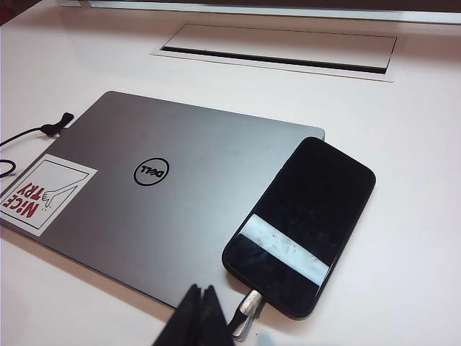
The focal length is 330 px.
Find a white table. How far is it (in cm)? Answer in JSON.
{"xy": [403, 274], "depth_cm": 26.4}
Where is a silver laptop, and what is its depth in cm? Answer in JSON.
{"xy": [180, 187], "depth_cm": 33.7}
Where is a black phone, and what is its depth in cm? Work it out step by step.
Pixel: (302, 216)
Edges: (258, 200), (342, 251)
Size in pixels = sqrt((342 - 258)^2 + (251 - 200)^2) = 98 px
Real size: about 8.0 cm
Depth = focal length * real size / size in pixels = 330 * 8.0 / 98 = 26.9 cm
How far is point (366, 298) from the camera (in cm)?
25.6
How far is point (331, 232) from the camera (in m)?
0.273
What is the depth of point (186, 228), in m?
0.305
